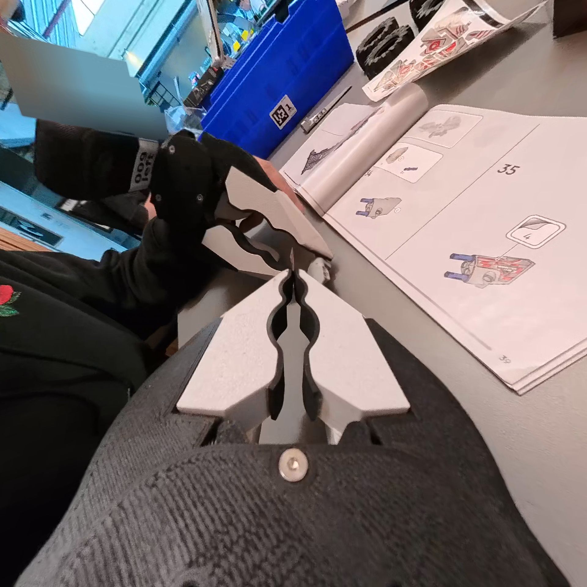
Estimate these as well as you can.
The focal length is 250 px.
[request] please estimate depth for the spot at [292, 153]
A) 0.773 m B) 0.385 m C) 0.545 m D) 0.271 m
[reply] B) 0.385 m
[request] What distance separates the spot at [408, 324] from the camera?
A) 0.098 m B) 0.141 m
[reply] B) 0.141 m
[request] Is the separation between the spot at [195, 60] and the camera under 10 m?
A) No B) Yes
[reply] B) Yes
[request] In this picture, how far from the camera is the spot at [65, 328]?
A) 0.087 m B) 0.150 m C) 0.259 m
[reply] C) 0.259 m
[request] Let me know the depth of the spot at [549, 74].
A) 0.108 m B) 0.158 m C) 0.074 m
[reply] B) 0.158 m
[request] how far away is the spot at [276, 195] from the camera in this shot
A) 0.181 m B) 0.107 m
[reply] A) 0.181 m
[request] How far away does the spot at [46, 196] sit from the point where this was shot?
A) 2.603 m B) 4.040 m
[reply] B) 4.040 m
